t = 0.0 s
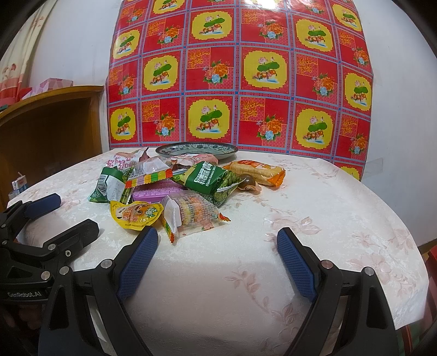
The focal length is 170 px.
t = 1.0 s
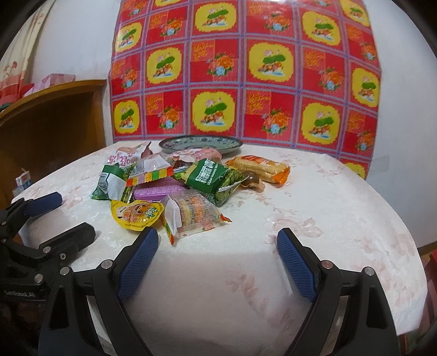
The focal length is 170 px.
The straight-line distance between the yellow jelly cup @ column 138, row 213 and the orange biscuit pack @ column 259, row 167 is 15.6 cm.
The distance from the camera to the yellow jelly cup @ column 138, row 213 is 11.8 cm.
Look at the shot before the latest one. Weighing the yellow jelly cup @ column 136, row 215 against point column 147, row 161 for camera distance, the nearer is the yellow jelly cup @ column 136, row 215.
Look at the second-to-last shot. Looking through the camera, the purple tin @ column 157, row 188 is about 15.9 cm away.
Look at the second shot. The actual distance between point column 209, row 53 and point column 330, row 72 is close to 32.4 cm.
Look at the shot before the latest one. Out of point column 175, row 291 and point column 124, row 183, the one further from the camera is point column 124, row 183.
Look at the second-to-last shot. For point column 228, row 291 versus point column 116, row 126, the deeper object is point column 116, row 126.
